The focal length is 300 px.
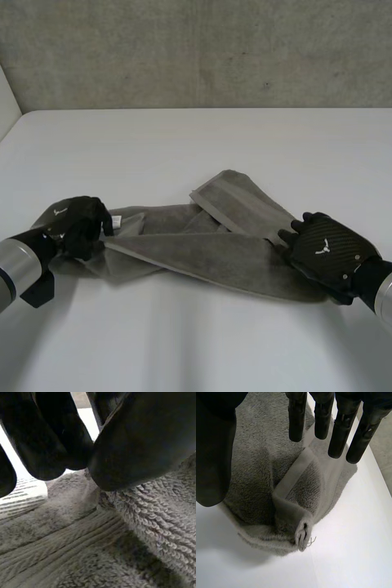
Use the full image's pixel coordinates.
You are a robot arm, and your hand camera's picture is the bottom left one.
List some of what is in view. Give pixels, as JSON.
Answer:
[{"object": "label", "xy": [13, 500]}]

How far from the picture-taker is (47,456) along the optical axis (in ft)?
0.384

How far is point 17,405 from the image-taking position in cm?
12.1

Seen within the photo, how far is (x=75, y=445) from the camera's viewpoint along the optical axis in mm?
129

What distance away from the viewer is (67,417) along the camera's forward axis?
0.133 metres

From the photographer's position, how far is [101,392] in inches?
5.53
